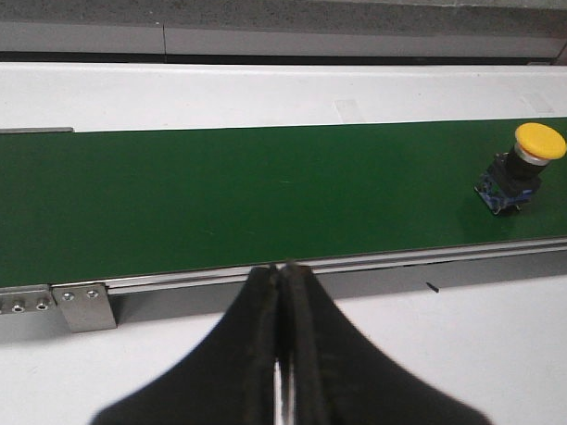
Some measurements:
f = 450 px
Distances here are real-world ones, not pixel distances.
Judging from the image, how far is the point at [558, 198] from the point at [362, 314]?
approx. 8.1 inches

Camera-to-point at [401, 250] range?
approx. 14.1 inches

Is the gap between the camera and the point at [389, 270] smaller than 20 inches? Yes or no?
yes

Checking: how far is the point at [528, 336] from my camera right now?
approx. 15.9 inches

